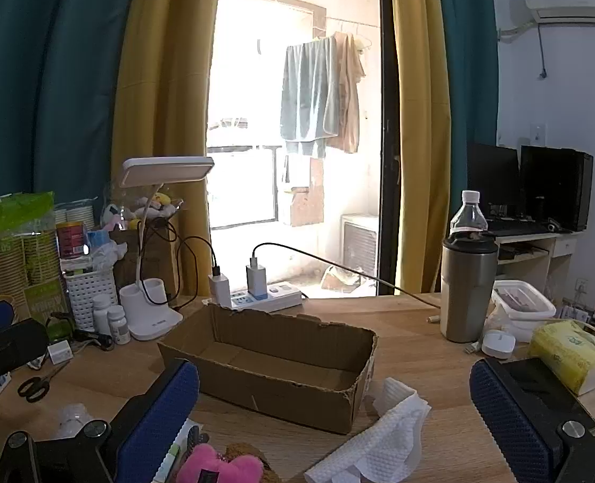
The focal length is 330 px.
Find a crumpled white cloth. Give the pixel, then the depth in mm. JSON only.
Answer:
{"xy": [377, 448], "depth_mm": 241}

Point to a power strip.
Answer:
[267,304]

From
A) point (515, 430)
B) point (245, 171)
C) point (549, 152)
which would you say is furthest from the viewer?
point (245, 171)

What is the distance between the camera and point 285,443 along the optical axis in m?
0.294

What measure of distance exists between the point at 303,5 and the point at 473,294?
2053 mm

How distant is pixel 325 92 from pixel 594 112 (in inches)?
65.44

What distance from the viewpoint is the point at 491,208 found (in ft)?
5.077

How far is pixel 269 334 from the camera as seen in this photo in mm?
453

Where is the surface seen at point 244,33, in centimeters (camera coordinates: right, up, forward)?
(-34.4, 123.3, 165.1)

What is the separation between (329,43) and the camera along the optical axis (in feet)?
5.297

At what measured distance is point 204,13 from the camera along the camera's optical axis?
612 millimetres

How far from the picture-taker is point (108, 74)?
64.6cm

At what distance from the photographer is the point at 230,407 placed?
0.353 m

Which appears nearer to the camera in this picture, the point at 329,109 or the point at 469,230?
the point at 469,230

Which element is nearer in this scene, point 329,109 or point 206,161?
point 206,161

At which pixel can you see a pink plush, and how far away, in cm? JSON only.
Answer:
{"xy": [220, 482], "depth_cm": 18.3}

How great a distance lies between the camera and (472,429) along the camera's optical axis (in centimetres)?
27.4

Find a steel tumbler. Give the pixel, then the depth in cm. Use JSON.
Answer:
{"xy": [467, 288], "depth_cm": 42.2}

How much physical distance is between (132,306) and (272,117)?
5.523 feet

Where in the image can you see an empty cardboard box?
(270, 368)

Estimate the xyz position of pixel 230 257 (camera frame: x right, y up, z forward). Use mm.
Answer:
(-464, -109, 2250)

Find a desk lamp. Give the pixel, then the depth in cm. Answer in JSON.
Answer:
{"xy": [151, 322], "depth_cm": 53.7}

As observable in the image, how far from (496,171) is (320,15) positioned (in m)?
1.412
